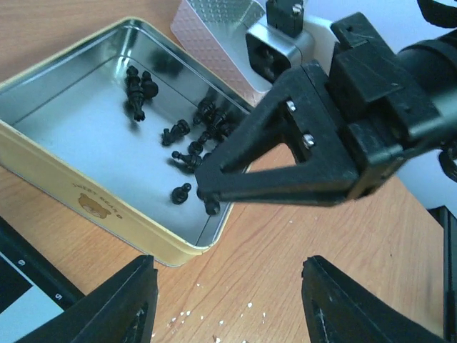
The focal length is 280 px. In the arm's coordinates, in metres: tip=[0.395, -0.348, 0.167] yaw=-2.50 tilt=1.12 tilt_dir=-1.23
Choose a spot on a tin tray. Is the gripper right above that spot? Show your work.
Tin tray: pixel (64, 107)
Going straight down, the gripper lands at: (124, 321)
Offset right in the picture ≈ -0.091 m
Offset up in the picture ≈ 0.169 m
Picture right, in the arm's axes = (cos(yaw), sin(yaw)) = (cos(-2.50), sin(-2.50)) = (-0.801, -0.598)
Picture up, in the arm's axes = (-sin(yaw), cos(yaw)) = (0.598, -0.801)
Move = offset right × picture right + offset up × picture up = -0.091 × (-0.801, -0.598) + 0.169 × (0.598, -0.801) = (0.174, -0.081) m
New position = tip + move = (0.395, -0.348) + (0.174, -0.081) = (0.569, -0.429) m
Distance to move = √(0.174² + (-0.081)²) = 0.192 m
Lined up (within 0.02 m)? 0.192 ≥ 0.02, so no
